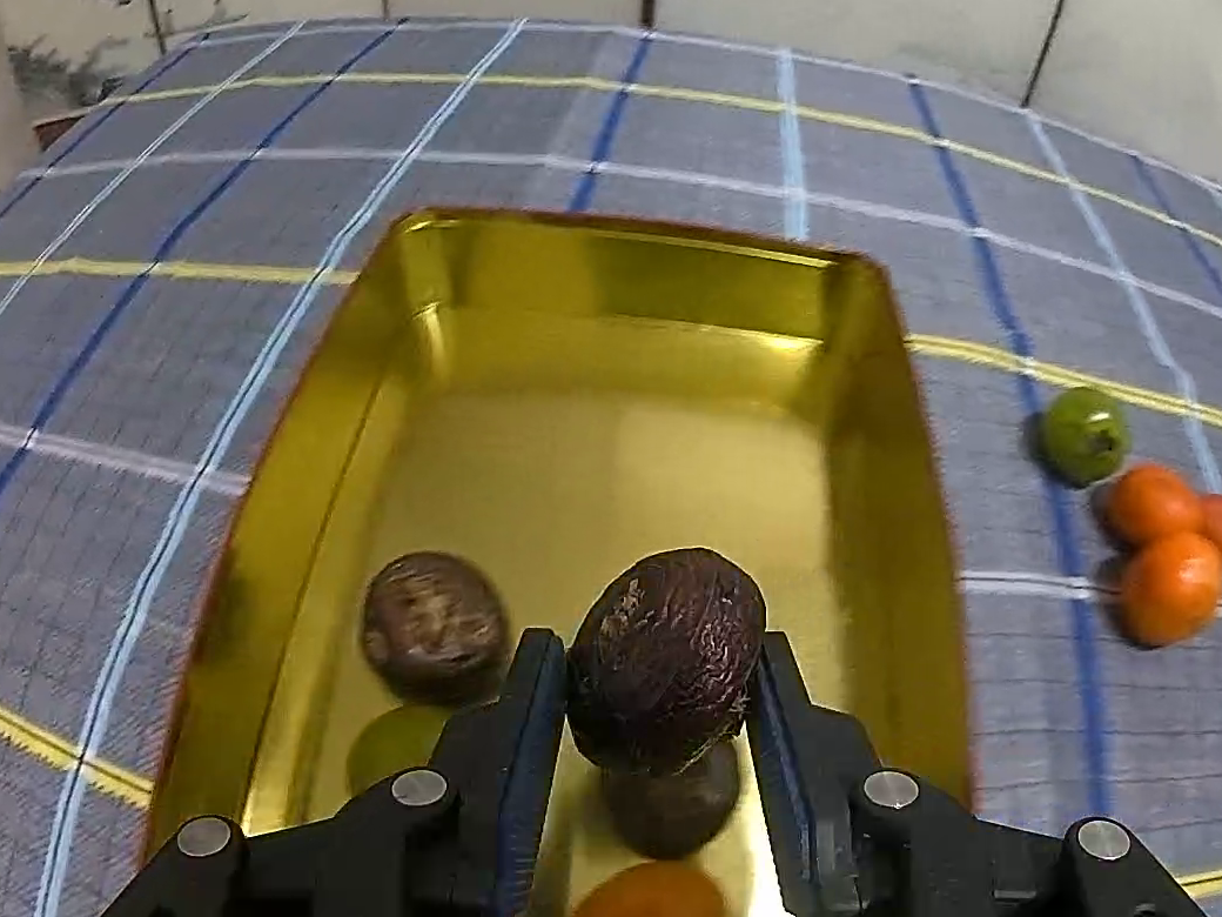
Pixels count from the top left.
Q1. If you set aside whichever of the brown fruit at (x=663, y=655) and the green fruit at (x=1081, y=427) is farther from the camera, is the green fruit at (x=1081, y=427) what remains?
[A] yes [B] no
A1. B

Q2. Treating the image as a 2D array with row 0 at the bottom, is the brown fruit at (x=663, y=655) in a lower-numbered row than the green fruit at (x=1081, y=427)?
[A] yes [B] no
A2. A

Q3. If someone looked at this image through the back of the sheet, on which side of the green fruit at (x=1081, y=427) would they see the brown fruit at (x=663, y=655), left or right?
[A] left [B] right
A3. B

